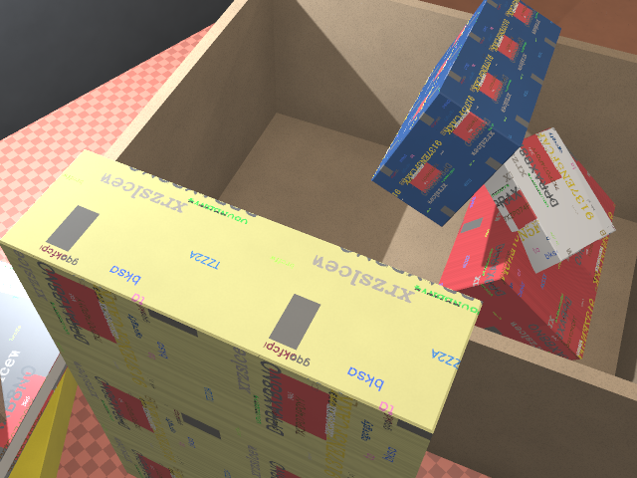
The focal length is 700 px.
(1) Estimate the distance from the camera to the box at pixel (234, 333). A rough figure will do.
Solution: 27 cm.
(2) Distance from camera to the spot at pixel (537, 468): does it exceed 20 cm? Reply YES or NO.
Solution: YES.
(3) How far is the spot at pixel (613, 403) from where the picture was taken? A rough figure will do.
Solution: 39 cm.
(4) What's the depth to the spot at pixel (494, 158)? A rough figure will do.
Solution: 44 cm.
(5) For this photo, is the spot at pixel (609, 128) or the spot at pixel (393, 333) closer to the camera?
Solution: The spot at pixel (393, 333).
